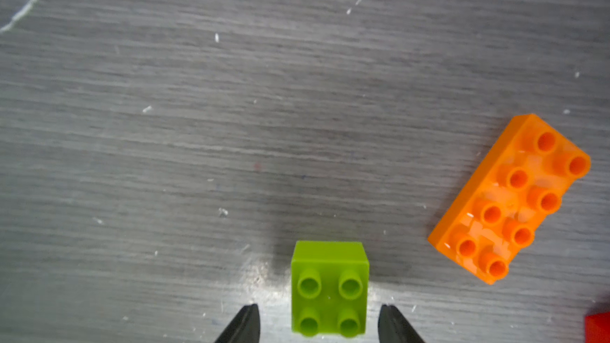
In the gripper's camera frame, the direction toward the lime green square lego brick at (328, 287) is up.
